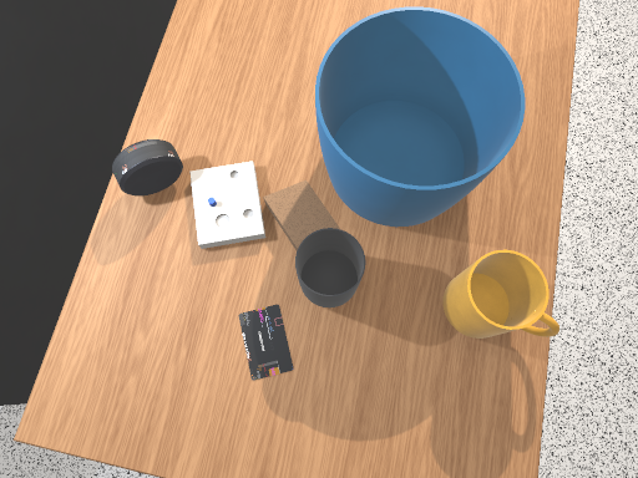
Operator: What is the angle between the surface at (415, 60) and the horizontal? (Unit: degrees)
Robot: 85
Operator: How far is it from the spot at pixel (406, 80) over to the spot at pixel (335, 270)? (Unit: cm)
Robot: 28.1
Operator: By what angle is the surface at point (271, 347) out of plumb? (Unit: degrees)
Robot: 90
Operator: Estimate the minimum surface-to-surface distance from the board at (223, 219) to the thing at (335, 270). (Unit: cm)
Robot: 6.3
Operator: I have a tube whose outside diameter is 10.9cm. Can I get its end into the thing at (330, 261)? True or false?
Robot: false
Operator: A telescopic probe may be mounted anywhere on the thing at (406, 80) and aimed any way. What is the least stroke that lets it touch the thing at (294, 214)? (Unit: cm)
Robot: 2.4
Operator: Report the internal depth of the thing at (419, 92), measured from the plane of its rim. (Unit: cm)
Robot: 16.4
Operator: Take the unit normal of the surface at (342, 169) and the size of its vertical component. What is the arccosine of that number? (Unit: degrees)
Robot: 87
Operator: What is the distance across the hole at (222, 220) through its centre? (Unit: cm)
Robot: 2.0
